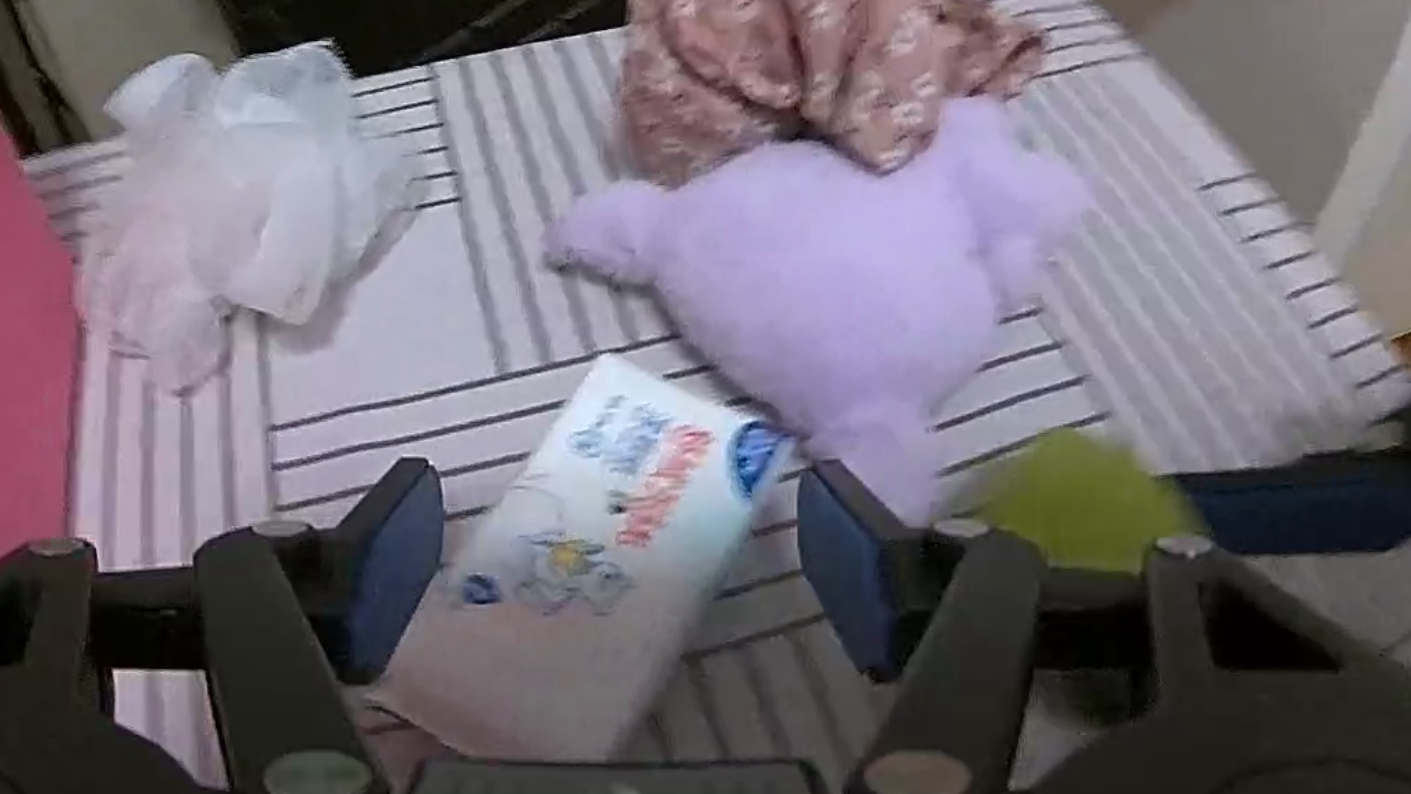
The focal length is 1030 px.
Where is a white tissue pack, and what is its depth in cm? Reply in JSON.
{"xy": [600, 563], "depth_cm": 17.0}
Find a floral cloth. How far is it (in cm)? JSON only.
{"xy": [792, 39], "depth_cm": 20.9}
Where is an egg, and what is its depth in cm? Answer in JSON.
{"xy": [1079, 500], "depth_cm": 15.6}
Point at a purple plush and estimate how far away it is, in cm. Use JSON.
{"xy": [848, 258], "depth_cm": 19.8}
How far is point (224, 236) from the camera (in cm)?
21.3
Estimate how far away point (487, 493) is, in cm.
20.4
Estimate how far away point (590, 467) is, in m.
0.18
